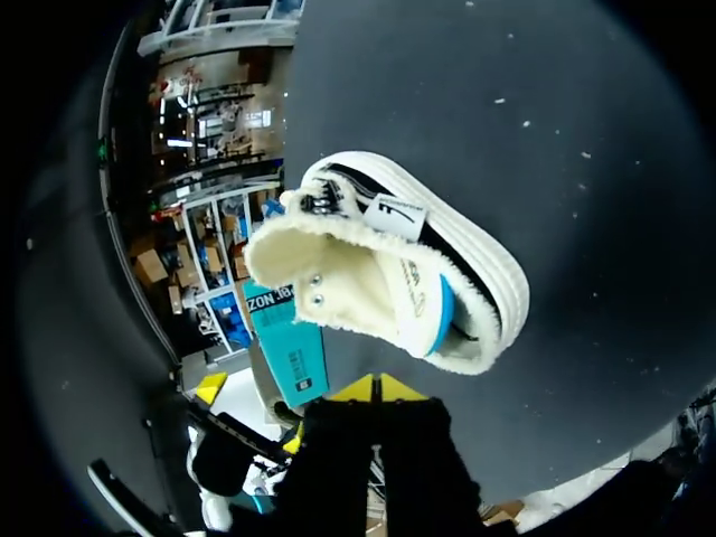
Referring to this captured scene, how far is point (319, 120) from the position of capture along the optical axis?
275 millimetres

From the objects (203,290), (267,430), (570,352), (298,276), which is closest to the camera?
(570,352)

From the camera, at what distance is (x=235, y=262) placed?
2.535 m

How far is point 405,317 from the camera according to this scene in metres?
0.150

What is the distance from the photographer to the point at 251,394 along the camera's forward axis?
3.155 metres

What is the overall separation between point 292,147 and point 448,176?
0.385 metres

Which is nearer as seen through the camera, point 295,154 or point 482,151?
point 482,151

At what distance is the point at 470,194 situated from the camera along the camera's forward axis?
0.140 meters

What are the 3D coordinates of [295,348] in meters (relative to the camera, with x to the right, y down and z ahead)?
(-0.182, 0.146, 0.516)

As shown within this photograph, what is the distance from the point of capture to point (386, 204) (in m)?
0.140

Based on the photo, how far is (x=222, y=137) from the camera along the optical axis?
3.350 meters

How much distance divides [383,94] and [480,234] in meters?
0.162

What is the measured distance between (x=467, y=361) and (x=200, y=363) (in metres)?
4.518

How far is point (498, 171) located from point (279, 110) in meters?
4.165

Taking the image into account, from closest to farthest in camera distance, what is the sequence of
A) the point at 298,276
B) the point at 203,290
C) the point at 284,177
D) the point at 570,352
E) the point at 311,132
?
the point at 570,352 → the point at 298,276 → the point at 311,132 → the point at 284,177 → the point at 203,290

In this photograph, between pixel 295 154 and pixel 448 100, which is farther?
pixel 295 154

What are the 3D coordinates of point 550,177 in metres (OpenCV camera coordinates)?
(0.097, -0.059, 0.090)

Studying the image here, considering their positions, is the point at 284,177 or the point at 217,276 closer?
the point at 284,177

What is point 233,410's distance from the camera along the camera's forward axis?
9.496 ft

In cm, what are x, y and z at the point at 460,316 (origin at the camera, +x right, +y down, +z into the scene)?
(4.8, 1.7, 12.3)

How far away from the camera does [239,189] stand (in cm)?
209.5

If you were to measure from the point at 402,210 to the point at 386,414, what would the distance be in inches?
4.36

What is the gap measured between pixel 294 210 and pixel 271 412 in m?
1.983
